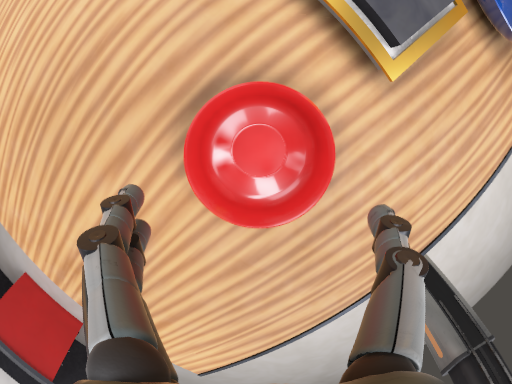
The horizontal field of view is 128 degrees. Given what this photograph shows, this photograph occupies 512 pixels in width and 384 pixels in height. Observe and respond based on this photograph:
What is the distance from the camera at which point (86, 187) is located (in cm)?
24.3

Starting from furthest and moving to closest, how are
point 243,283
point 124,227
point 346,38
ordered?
point 243,283, point 346,38, point 124,227

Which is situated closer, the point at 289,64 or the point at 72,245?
the point at 289,64

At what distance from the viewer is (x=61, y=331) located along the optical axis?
1473 mm

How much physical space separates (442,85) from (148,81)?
1.123 ft

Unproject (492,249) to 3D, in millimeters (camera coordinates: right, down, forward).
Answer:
(2516, 612, 1445)

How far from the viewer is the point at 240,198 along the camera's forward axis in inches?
9.09

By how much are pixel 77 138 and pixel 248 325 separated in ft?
1.240

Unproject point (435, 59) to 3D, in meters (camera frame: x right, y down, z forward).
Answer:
(0.217, -0.160, 0.184)

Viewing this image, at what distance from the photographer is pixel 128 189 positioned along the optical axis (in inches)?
4.39

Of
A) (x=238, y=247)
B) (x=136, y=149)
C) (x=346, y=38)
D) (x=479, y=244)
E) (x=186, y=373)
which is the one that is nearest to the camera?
(x=346, y=38)

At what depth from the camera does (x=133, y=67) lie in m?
0.192

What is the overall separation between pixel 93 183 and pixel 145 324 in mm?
272

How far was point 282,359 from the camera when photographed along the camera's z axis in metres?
1.868

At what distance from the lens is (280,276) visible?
29.6 centimetres

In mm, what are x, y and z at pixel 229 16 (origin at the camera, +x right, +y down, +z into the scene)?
(-26, -171, 177)

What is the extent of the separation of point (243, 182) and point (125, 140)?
5.56 inches

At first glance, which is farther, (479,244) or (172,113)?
(479,244)

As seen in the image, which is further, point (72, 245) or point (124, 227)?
point (72, 245)

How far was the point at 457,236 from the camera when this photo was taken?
4.376 feet

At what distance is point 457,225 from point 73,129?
212.7 cm

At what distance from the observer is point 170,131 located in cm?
22.1

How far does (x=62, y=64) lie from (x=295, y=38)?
278mm
